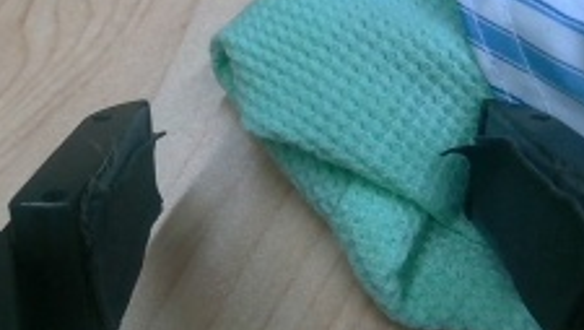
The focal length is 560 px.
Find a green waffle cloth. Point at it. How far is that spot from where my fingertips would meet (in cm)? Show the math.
Where the fingertips would meet: at (326, 183), depth ≈ 11.2 cm
Green waffle cloth: at (349, 76), depth ≈ 9.8 cm
Ahead = object depth - fingertip depth = 9.8 - 11.2 = -1.4 cm
Right of the fingertips ≈ 0.3 cm
Down from the fingertips ≈ -1.9 cm
Distance = sqrt(ahead^2 + right^2 + down^2) = sqrt((-1.4)^2 + 0.3^2 + (-1.9)^2) = 2.4 cm
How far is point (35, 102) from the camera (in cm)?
12.2
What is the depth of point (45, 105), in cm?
12.2
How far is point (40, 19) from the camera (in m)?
0.13
